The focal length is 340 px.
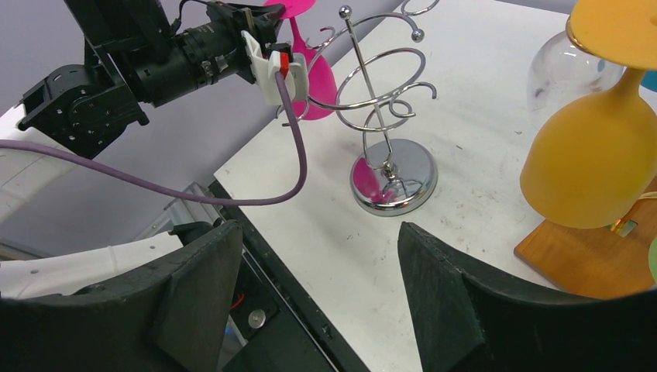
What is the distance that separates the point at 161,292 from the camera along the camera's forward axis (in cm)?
7.5

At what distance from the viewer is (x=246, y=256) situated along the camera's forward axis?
0.610 metres

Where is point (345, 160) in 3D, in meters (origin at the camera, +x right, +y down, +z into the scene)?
(0.038, -0.047, 0.641)

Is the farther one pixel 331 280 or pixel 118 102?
pixel 331 280

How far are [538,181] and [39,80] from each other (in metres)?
0.672

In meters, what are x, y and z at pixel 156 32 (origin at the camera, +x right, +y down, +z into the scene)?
(-0.151, -0.136, 0.296)

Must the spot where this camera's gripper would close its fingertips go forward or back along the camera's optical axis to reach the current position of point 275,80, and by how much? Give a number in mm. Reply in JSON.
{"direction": "forward", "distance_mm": 165}

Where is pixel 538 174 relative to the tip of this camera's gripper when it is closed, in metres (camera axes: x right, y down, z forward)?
(0.172, -0.027, 0.117)

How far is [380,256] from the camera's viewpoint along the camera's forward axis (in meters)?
0.514

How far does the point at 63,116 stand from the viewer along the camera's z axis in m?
0.289

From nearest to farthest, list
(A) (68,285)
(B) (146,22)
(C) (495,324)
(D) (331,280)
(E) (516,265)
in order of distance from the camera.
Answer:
1. (C) (495,324)
2. (B) (146,22)
3. (A) (68,285)
4. (E) (516,265)
5. (D) (331,280)

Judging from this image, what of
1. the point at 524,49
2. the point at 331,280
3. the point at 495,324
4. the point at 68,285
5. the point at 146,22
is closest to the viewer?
the point at 495,324

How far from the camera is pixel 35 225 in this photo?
606 mm

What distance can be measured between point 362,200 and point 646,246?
36.1cm

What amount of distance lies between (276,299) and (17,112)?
1.313 ft

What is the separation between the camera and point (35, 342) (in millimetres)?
46

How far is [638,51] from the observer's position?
0.495ft

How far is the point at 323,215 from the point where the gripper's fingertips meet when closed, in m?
0.446

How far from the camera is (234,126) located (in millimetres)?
754

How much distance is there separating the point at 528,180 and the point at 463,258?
0.229 meters

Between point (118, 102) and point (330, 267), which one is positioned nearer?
point (118, 102)

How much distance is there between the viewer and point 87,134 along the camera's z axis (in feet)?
0.996

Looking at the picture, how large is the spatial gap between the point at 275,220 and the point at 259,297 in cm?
14.4

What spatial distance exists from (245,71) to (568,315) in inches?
14.59

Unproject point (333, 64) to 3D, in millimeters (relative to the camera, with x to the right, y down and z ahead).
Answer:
(18, -297, 828)

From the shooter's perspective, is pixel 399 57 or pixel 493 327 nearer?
pixel 493 327

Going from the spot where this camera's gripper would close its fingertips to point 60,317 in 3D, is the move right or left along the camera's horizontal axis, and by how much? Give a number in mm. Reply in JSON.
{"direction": "left", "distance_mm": 34}
